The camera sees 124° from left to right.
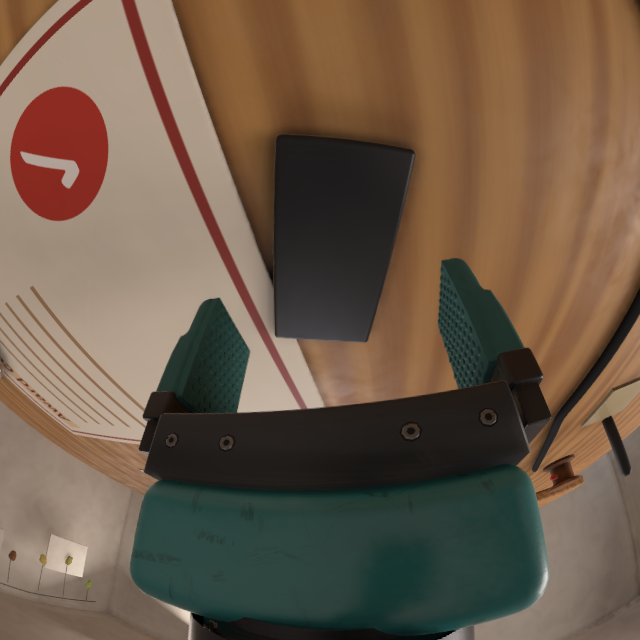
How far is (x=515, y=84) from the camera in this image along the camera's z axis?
96 millimetres

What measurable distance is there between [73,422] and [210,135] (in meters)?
0.611

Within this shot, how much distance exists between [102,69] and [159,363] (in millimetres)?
250

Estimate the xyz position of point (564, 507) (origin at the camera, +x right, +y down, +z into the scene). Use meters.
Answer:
(3.841, 2.945, 2.851)

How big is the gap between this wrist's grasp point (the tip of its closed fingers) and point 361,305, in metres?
0.066

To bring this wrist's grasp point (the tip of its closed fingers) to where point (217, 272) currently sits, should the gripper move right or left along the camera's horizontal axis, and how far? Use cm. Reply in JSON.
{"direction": "left", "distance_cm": 7.3}

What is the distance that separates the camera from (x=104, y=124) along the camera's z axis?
4.35 inches

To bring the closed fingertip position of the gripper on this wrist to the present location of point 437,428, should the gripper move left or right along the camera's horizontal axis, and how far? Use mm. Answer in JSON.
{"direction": "right", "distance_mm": 19}

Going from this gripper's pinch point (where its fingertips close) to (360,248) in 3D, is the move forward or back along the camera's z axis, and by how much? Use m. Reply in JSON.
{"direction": "forward", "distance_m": 0.033}

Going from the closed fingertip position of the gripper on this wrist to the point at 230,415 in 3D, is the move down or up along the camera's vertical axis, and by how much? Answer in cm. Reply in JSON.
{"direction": "down", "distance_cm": 2.9}

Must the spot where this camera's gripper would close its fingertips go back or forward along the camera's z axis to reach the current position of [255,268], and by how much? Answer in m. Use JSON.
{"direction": "forward", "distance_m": 0.051}

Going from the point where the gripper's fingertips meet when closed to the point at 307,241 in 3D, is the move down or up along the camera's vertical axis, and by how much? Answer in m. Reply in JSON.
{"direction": "up", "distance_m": 0.040}

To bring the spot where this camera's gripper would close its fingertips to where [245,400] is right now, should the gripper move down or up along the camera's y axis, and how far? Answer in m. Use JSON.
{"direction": "down", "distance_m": 0.088}

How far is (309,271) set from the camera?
175 millimetres

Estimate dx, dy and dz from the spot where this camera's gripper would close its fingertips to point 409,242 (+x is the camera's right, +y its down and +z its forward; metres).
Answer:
(0.048, -0.043, 0.039)

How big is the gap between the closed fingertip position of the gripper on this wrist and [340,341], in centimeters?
10.4

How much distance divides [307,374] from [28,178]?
0.285 m

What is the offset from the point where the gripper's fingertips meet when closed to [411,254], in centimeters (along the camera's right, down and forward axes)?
(5.1, -3.7, 4.5)

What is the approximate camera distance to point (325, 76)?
107mm

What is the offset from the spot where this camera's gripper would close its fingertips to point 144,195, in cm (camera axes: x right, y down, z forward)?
(-11.1, -7.0, 1.4)
